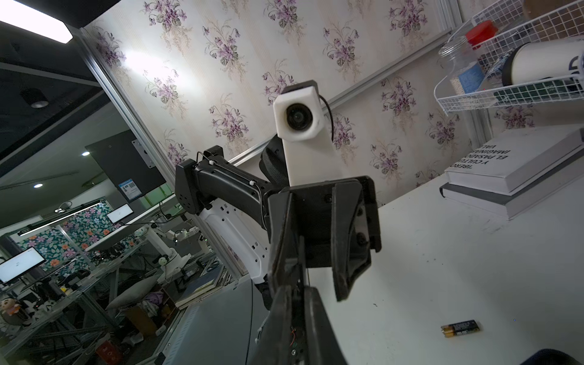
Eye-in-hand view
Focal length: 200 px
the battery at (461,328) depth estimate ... 0.32 m
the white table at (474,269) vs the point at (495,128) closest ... the white table at (474,269)
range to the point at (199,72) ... 0.64 m
